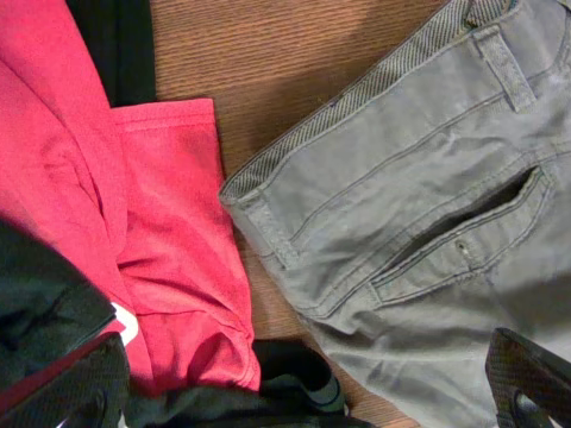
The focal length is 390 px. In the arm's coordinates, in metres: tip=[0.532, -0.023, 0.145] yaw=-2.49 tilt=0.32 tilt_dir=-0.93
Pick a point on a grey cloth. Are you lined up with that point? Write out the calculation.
Grey cloth: at (464, 207)
Going straight down, the gripper lands at: (308, 244)
Offset right in the image ≈ 0.094 m
Offset up in the image ≈ 0.020 m
Image right, in the arm's axes = (cos(yaw), sin(yaw)) = (cos(-2.49), sin(-2.49)) = (-0.795, -0.606)
Image up, in the arm's axes = (-sin(yaw), cos(yaw)) = (0.606, -0.795)
Move = offset right * image right + offset up * image up = 0.094 * (-0.795, -0.606) + 0.020 * (0.606, -0.795) = (-0.063, -0.073) m
Target = tip + move = (0.532, -0.023) + (-0.063, -0.073) = (0.469, -0.096) m
Length of the move = sqrt((-0.063)^2 + (-0.073)^2) = 0.096 m
Lined up (within 0.02 m)? 0.096 >= 0.02, so no
